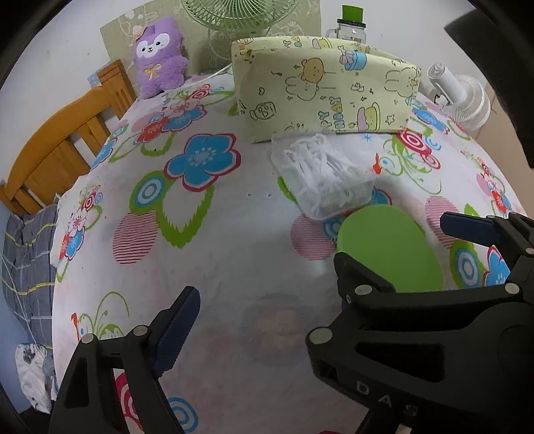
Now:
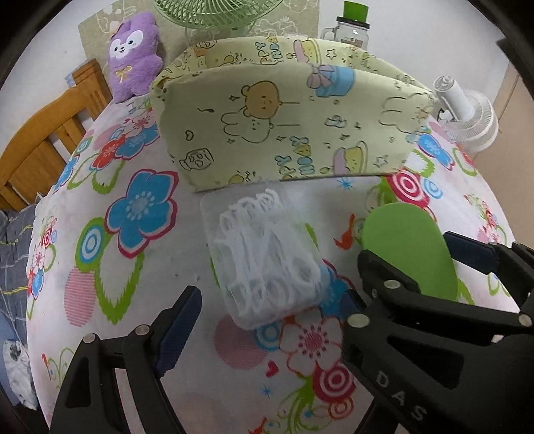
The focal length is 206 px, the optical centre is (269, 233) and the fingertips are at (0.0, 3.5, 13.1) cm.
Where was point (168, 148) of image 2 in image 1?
[243, 100]
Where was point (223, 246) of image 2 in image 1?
[291, 168]
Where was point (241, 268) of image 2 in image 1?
[309, 179]
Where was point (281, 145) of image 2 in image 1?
[322, 103]
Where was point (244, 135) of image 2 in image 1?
[299, 94]
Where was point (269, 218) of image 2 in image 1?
[324, 148]
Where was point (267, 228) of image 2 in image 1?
[323, 155]
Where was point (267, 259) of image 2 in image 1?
[328, 172]
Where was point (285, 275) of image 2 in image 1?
[343, 180]
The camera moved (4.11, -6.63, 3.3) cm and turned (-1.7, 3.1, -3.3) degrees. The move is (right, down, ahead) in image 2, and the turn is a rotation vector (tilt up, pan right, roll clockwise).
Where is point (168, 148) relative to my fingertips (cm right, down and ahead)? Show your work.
Match in image 1: (243, 100)
Lens distortion: too large to triangulate
Estimated depth ≈ 11.3 cm
Right of the camera ≈ -6.5 cm
Down from the camera ≈ -5.5 cm
From the fingertips = (right, down, depth) - fingertips = (-6.5, -5.5, 11.3) - (0.0, 3.5, 13.1) = (-6.5, -9.0, -1.8) cm
If I closed now, would that point be between the fingertips? no
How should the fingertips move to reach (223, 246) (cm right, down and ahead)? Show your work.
Match in image 1: (291, 168)
Lens distortion: small
With the camera's turn undone = (291, 168) rotated by (1.7, -3.1, 3.3) degrees = (284, 163)
Disparity in y = 163 - 246 = -83 px
Pixels from centre = 163 - 233 = -70 px
Depth = (focal length · move down - pixels from centre · move ahead) / disparity = (206 · (-6.63) - (-70) · 3.3) / (-83) = (-1365.78 - (-231)) / (-83) = -1134.78 / (-83) = 13.7 cm
Right of the camera = (x - centre x) · depth / focal length = (223 - 269) · 13.7 / 206 = -3.1 cm
Down from the camera = (y - centre y) · depth / focal length = (246 - 233) · 13.7 / 206 = 0.9 cm
From the fingertips = (right, down, depth) - fingertips = (-3.1, 0.9, 13.7) - (0.0, 3.5, 13.1) = (-3.1, -2.6, 0.6) cm
If I closed now, would that point be between the fingertips? no
